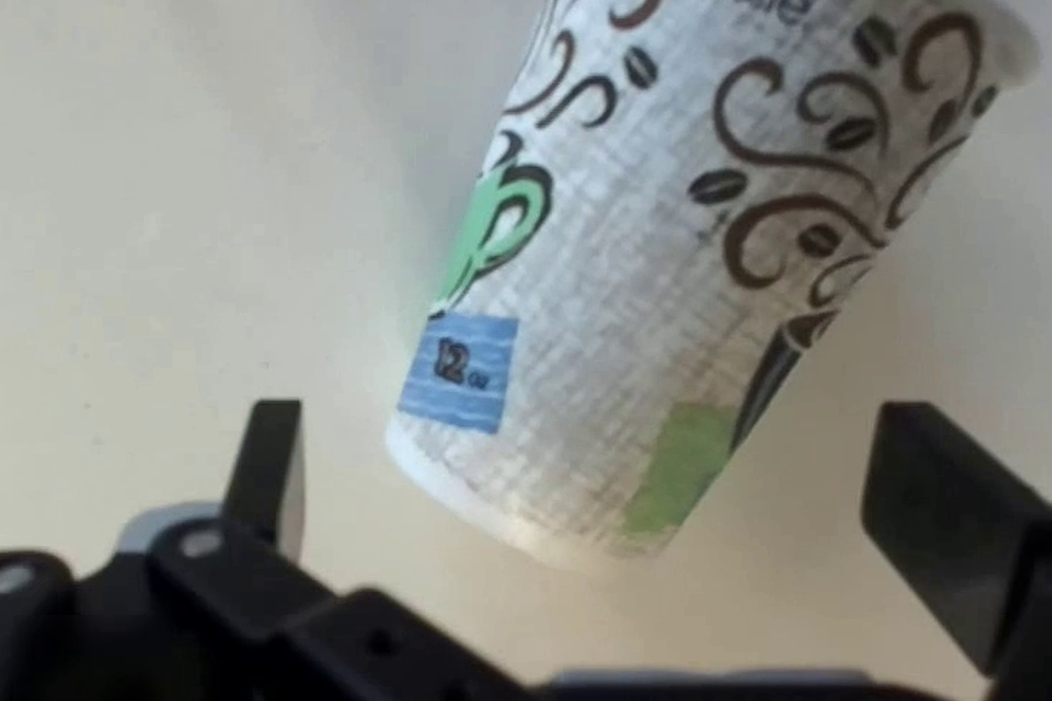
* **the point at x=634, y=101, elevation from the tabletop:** 6.7cm
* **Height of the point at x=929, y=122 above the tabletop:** 7.5cm
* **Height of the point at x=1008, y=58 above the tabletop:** 7.4cm
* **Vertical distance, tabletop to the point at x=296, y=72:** 0.0cm
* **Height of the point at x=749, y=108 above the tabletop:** 7.5cm
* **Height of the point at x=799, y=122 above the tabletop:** 7.6cm
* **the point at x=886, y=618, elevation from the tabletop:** 0.0cm
